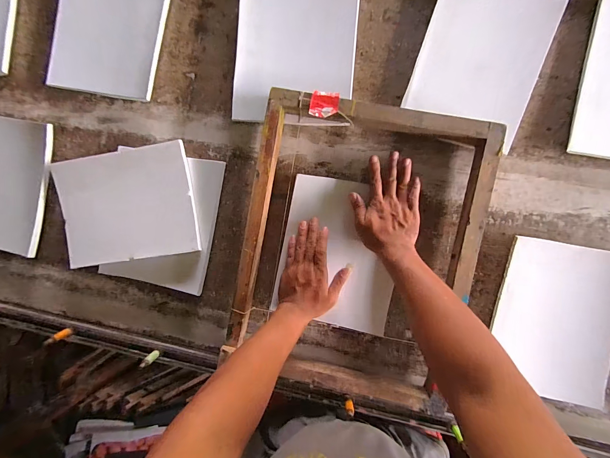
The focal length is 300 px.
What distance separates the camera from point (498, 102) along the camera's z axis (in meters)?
0.53

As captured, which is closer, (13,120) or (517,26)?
(517,26)

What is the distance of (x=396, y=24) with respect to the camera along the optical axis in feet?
1.80

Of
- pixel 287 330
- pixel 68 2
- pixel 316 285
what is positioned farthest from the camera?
pixel 68 2

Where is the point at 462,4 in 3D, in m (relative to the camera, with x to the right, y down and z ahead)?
(0.270, -0.385, 0.520)

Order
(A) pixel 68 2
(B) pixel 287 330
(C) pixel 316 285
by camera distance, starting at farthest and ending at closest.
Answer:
(A) pixel 68 2
(C) pixel 316 285
(B) pixel 287 330

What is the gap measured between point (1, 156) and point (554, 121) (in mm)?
1091

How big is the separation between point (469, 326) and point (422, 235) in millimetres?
223

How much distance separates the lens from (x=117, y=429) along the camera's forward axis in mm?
994

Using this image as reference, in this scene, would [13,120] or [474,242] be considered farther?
[13,120]

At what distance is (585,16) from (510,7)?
125 millimetres

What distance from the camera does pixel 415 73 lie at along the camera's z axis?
54.1cm

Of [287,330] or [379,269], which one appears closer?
[287,330]

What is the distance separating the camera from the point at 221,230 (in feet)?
1.96

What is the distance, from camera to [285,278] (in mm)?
559

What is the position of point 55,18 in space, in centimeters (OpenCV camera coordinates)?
(-49.3, -41.4, 59.9)

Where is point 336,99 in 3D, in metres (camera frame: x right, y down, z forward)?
(0.054, -0.223, 0.524)

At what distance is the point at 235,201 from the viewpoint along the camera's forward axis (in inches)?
23.51

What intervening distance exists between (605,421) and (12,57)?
1.30m

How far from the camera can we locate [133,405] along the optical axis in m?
1.06

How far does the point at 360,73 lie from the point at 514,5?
27.2cm

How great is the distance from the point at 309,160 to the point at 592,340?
585 mm

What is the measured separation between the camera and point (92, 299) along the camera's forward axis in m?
0.62
